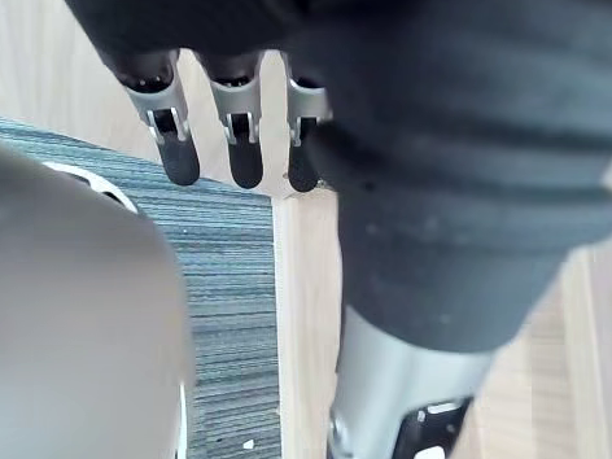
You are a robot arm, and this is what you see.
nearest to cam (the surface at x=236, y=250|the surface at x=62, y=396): The surface at x=62, y=396
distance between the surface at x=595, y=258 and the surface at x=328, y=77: 260 millimeters
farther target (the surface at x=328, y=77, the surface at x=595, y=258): The surface at x=595, y=258
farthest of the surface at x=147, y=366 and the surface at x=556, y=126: The surface at x=147, y=366
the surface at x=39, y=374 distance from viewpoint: 58 millimeters
